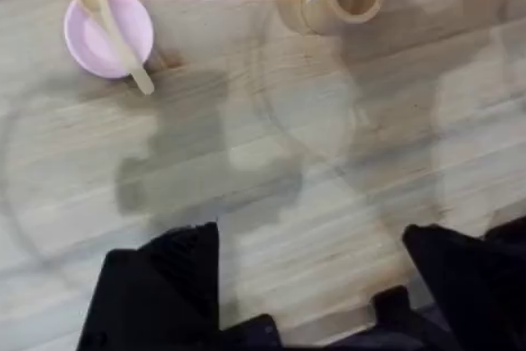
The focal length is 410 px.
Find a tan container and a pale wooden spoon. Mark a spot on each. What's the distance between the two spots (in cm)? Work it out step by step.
Tan container: at (330, 12), depth ≈ 37.5 cm
Pale wooden spoon: at (121, 46), depth ≈ 37.1 cm
Difference in the image plane ≈ 19.3 cm
Depth difference = 37.5 − 37.1 = 0.4 cm
Straight-line distance = √(difference in the image plane² + depth difference²) = √(19.3² + 0.4²) = 19.3 cm
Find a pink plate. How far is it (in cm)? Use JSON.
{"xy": [85, 37], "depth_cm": 37.5}
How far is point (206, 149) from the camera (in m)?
0.42
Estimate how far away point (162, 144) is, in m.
0.41
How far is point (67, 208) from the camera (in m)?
0.41
